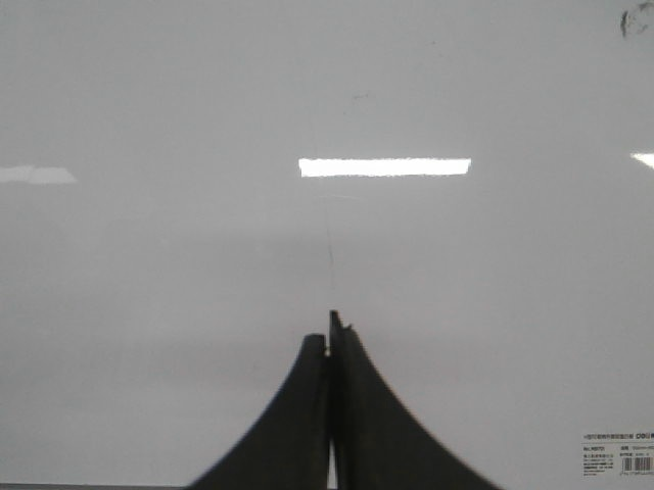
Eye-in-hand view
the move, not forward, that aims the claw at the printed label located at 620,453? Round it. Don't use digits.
eighteen centimetres right, sixteen centimetres down
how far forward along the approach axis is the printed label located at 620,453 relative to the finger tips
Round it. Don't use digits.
fifteen centimetres
